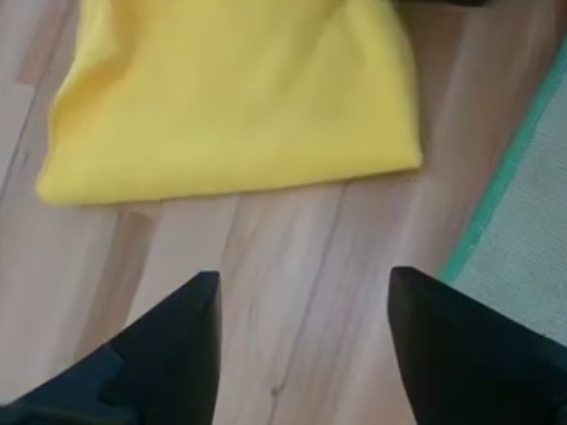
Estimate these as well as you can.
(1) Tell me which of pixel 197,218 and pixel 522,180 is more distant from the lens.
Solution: pixel 197,218
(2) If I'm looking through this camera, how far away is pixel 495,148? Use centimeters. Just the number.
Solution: 26.3
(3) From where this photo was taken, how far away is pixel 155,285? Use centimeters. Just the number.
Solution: 31.6
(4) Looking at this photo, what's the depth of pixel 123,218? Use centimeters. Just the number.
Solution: 33.1
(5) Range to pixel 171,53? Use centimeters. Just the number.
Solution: 32.3
